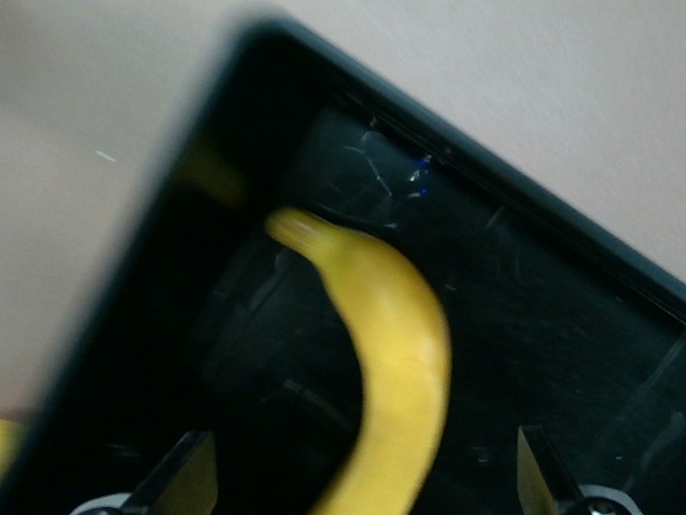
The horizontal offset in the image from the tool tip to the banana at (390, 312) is 0.2in to the right.
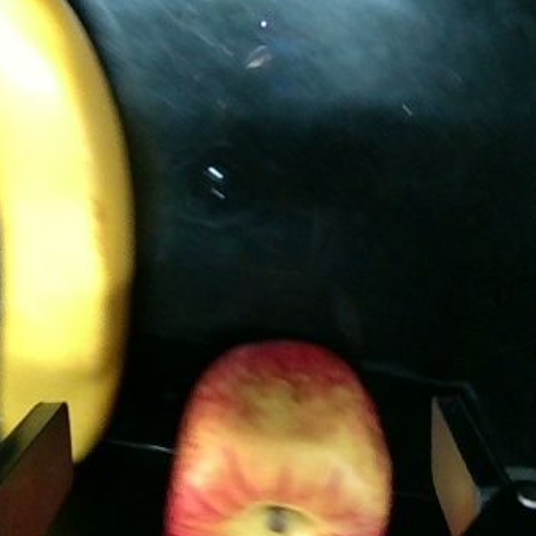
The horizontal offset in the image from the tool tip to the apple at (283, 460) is 0.3in to the right.
